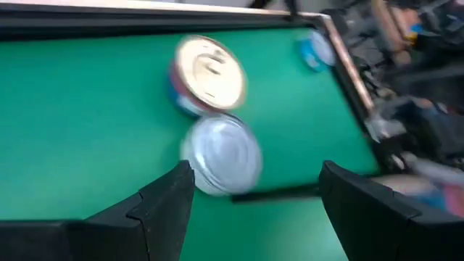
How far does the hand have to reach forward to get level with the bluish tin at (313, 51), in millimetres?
414 mm
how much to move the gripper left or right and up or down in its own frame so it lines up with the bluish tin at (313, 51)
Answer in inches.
6.0 in to the right, 1.9 in up
